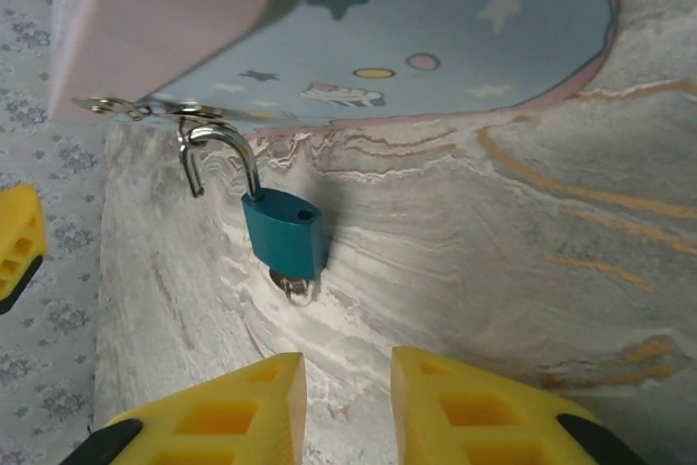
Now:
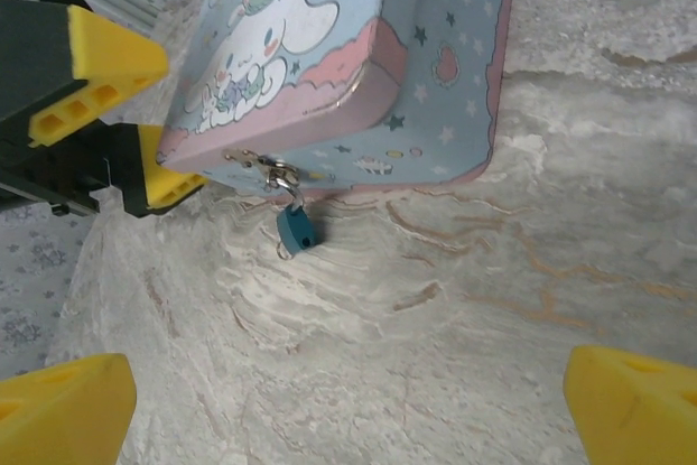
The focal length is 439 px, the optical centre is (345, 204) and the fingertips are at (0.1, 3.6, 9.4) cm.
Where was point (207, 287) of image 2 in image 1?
[212, 284]
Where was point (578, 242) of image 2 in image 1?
out of view
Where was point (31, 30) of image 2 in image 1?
out of view
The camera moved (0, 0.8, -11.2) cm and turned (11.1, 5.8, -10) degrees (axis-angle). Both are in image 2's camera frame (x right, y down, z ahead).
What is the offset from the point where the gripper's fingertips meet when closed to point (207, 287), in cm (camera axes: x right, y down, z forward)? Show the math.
Same point in image 1: (212, 284)
Lens distortion: small
Corrected for the turn = (212, 284) rotated by (-11.1, -5.8, 10) degrees = (132, 350)
Disparity in x = 132 − 207 = -75 px
Pixels from centre = 132 − 345 = -213 px
Depth = (focal length × move right − pixels from centre × move ahead) ÷ disparity = (439 × 0 − (-213) × (-11.2)) ÷ (-75) = (0 − 2385.6) ÷ (-75) = -2385.6 ÷ (-75) = 31.8 cm
Right of the camera = (x − centre x) × depth ÷ focal length = (207 − 345) × 31.8 ÷ 439 = -10.0 cm
Down from the camera = (y − centre y) × depth ÷ focal length = (287 − 204) × 31.8 ÷ 439 = 6.0 cm
From the fingertips = (right, down, depth) − fingertips = (-10.0, 6.0, 31.8) − (0.1, 3.6, 9.4) = (-10.1, 2.4, 22.4) cm
Would closing now pinch that exact spot? no
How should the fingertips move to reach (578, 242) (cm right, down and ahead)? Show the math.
Same point in image 1: out of view, so can't triangulate
Depth by eye ≈ 13.9 cm
Right of the camera = (x − centre x) × depth ÷ focal length = (578 − 345) × 13.9 ÷ 439 = 7.4 cm
Down from the camera = (y − centre y) × depth ÷ focal length = (242 − 204) × 13.9 ÷ 439 = 1.2 cm
From the fingertips = (right, down, depth) − fingertips = (7.4, 1.2, 13.9) − (0.1, 3.6, 9.4) = (7.3, -2.4, 4.5) cm
Would closing now pinch that exact spot? no
